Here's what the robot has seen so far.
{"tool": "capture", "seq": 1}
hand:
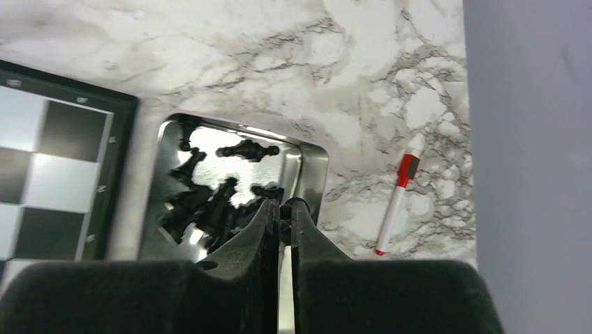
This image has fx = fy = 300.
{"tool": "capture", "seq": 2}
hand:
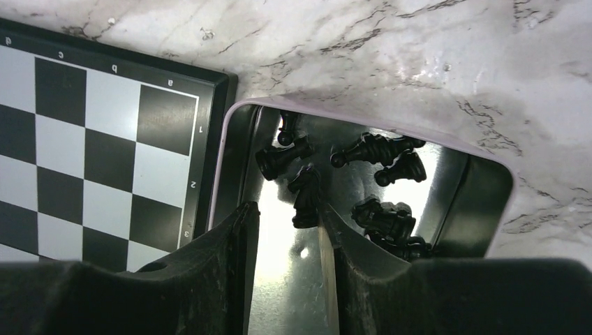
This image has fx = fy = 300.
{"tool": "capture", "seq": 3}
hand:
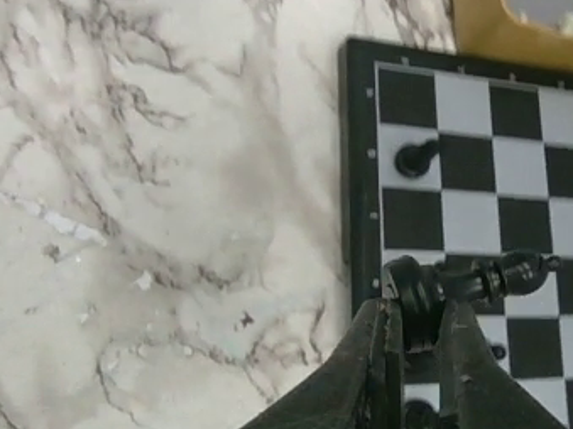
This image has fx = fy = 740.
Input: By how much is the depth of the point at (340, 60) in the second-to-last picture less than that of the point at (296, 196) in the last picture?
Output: 20.6 centimetres
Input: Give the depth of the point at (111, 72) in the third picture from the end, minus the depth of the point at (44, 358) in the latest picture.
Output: -12.0 centimetres
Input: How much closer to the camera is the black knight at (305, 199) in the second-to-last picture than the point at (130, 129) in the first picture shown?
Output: 3.0 centimetres
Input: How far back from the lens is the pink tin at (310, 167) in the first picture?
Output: Roughly 25.3 centimetres
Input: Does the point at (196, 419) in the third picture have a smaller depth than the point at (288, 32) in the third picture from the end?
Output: No
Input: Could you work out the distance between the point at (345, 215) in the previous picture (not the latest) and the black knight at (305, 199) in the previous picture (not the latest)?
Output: Roughly 2.7 centimetres
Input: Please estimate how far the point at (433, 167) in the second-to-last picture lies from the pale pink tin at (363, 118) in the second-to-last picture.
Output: Roughly 4.5 centimetres
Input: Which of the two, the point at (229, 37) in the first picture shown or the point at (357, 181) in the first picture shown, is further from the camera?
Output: The point at (357, 181) in the first picture shown
